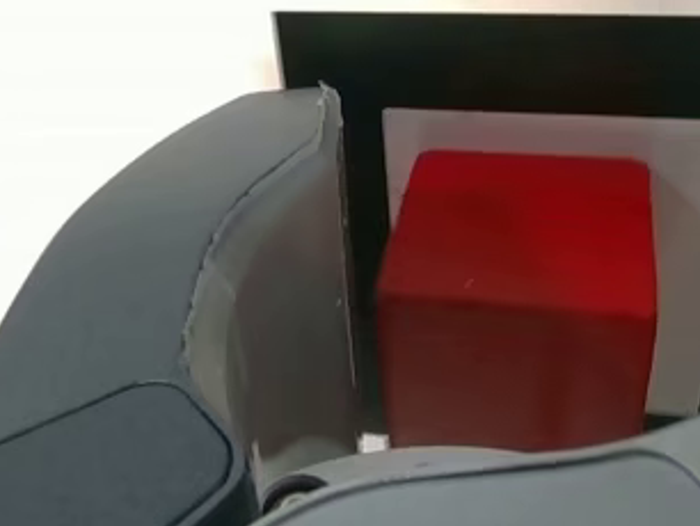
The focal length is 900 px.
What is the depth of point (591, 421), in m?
0.130
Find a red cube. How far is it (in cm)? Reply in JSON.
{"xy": [515, 287], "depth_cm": 12.9}
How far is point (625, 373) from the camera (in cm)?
12.6
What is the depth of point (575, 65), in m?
0.145
